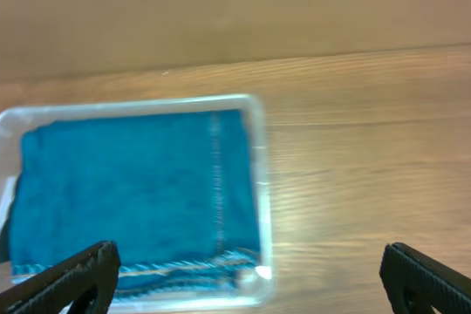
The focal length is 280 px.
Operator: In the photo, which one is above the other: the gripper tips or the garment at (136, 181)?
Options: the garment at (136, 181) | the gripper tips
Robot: the garment at (136, 181)
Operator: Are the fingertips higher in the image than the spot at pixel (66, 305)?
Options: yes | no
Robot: yes
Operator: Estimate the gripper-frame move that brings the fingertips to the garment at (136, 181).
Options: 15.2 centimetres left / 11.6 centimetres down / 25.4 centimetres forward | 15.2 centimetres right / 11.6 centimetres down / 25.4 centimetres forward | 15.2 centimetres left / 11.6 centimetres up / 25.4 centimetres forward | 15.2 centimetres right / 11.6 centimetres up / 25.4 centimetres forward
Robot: 15.2 centimetres left / 11.6 centimetres down / 25.4 centimetres forward
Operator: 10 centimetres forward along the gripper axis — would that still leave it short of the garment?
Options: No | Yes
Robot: Yes
